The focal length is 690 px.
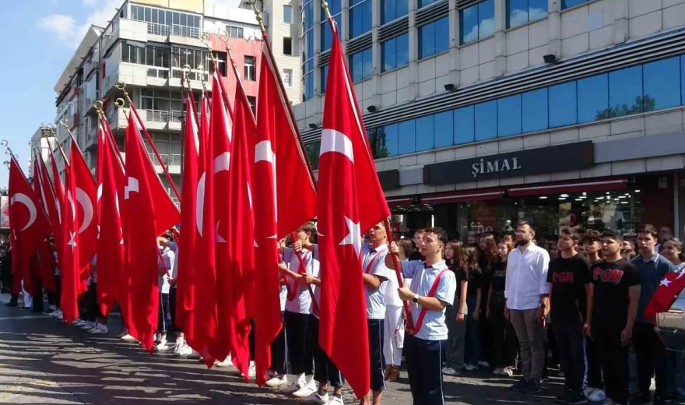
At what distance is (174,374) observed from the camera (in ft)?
30.5

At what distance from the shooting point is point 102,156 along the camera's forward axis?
11.4 m

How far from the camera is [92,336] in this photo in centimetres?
1324

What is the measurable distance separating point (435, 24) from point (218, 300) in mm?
23017

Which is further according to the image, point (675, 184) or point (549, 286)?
point (675, 184)

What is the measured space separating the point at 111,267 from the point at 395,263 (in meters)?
6.64

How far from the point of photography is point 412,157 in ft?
98.7

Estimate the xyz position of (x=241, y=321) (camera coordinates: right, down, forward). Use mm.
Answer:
(-1162, 1368, 7838)

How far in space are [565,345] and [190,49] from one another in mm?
46572

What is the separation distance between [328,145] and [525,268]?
324 cm

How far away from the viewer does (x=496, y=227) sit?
85.5 feet

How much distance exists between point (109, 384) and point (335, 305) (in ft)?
12.9

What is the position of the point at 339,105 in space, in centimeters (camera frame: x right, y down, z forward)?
(-3, -94, 668)

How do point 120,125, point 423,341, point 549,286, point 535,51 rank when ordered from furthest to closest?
point 120,125 > point 535,51 > point 549,286 > point 423,341

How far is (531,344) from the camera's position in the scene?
27.4ft

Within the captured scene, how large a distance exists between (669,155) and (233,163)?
50.8 feet

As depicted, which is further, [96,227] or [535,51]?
[535,51]

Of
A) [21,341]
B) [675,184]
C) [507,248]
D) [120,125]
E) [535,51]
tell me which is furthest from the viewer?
[120,125]

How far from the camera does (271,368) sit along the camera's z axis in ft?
29.8

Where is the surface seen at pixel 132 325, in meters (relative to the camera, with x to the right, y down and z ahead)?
(-3.19, 1.86, 10.28)

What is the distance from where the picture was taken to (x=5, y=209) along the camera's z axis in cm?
3524

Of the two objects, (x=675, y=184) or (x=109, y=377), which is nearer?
(x=109, y=377)

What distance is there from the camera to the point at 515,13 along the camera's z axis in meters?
25.1
